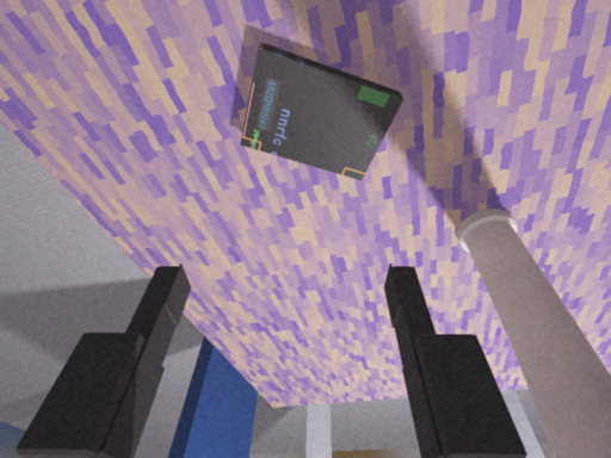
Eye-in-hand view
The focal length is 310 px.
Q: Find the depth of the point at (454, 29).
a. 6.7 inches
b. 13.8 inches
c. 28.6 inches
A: b. 13.8 inches
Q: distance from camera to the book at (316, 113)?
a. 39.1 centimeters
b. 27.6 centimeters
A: a. 39.1 centimeters
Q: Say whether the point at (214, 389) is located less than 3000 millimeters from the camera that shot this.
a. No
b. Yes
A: b. Yes
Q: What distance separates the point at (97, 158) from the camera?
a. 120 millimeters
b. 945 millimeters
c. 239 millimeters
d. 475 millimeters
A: d. 475 millimeters
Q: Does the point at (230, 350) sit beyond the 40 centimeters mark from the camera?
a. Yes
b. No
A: a. Yes
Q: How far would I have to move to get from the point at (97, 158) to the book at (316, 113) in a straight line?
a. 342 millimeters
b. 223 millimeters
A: a. 342 millimeters
